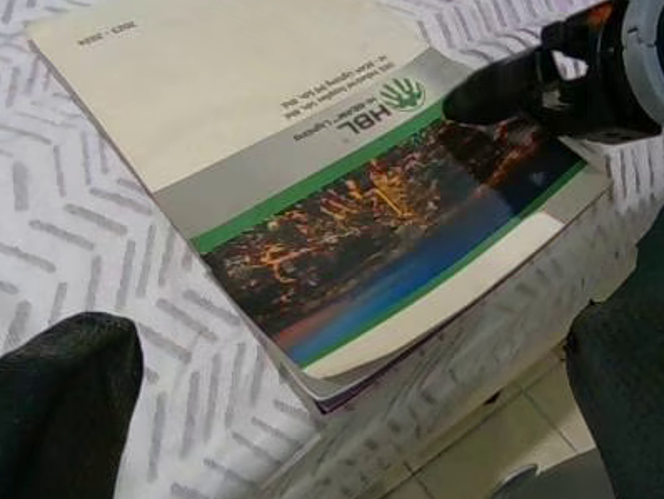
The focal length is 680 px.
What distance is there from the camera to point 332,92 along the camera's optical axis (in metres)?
0.390

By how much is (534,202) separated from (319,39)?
161 mm

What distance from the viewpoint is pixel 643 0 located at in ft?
0.919

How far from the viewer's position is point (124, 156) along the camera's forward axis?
341mm

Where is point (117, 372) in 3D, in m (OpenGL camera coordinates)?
(-0.029, -0.017, -0.090)

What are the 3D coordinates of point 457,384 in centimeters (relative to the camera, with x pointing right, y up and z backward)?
(7.7, -8.4, -41.5)

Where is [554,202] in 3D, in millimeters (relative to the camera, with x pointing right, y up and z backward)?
(123, 26, -379)

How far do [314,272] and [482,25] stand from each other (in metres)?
0.225

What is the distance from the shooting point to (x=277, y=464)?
0.303 meters

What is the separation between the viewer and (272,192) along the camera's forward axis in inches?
13.61

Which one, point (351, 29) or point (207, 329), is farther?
point (351, 29)

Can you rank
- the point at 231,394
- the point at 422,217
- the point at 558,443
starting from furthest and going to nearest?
the point at 558,443 → the point at 422,217 → the point at 231,394

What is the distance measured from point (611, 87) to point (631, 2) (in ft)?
0.114

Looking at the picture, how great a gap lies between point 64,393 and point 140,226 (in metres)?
0.260

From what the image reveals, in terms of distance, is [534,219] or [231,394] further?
[534,219]

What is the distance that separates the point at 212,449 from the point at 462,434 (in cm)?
56.6

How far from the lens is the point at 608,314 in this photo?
0.311ft

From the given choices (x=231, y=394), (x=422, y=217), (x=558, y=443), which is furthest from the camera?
(x=558, y=443)

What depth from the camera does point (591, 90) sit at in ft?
1.003

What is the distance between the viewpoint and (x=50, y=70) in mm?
365

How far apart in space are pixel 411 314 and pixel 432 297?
0.60 inches

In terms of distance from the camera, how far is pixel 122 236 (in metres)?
0.317

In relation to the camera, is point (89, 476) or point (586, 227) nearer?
point (89, 476)
